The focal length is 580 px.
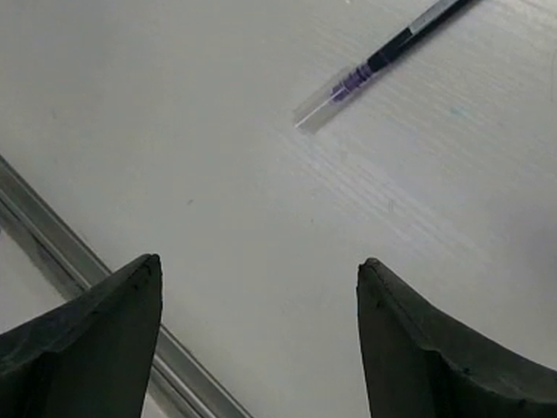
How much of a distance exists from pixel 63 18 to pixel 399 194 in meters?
0.301

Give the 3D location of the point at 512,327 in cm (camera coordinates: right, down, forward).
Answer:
(11.2, 5.7, 27.6)

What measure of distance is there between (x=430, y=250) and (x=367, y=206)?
0.041m

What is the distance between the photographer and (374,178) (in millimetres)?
304

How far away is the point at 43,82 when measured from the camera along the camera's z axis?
473 mm

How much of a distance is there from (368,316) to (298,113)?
212 millimetres

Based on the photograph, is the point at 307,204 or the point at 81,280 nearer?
the point at 307,204

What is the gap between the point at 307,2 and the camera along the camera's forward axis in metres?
0.305

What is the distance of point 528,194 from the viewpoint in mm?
258

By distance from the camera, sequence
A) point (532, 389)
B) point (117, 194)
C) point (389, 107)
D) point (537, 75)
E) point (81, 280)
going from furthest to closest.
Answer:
point (81, 280) > point (117, 194) > point (389, 107) > point (537, 75) > point (532, 389)

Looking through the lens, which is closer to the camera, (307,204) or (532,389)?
(532,389)

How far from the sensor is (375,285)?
0.122 meters

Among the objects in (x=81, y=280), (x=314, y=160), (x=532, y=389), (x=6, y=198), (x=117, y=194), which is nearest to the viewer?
(x=532, y=389)

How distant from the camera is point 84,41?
1.403 feet

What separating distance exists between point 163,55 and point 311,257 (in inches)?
6.55

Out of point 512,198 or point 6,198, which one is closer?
point 512,198

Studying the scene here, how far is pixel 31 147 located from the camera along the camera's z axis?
19.95 inches

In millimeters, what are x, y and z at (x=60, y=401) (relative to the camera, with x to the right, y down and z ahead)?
(-31, 28, 83)

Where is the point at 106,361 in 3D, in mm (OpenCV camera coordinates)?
(-31, 27, 104)

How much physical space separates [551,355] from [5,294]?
51.7 centimetres

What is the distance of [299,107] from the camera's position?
0.323 metres

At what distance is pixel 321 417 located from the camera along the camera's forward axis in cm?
36.5

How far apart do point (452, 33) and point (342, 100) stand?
0.218 feet
